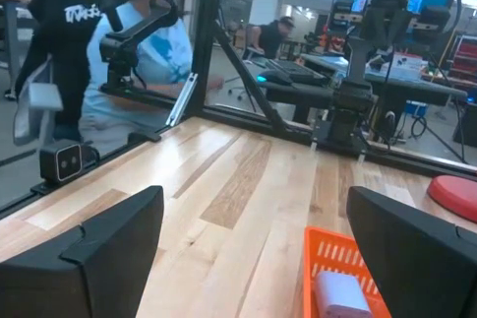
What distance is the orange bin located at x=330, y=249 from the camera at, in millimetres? I'd estimate 320 mm.
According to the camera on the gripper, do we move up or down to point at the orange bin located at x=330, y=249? Should be down.
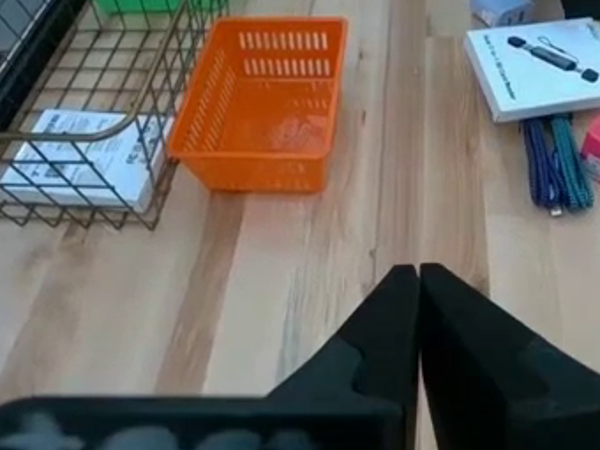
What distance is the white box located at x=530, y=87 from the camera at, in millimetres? I'd estimate 434 mm.
